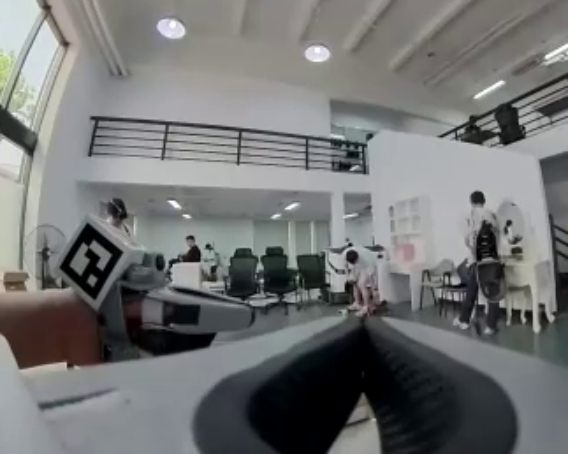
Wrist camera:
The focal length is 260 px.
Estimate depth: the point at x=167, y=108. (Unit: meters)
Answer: 5.57
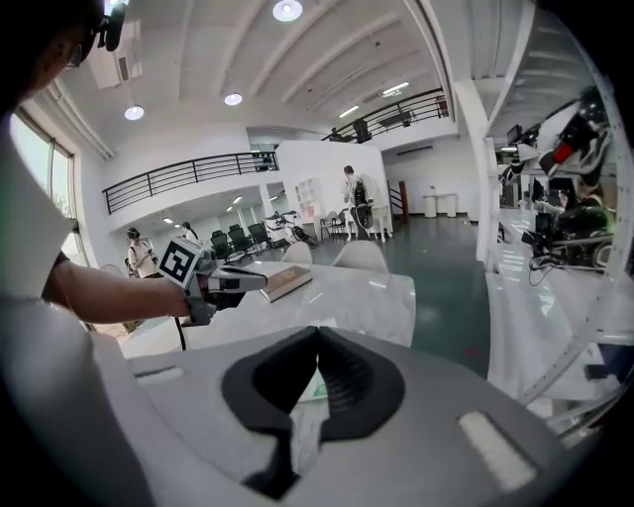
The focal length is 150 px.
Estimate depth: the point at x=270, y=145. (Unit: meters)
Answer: 5.54
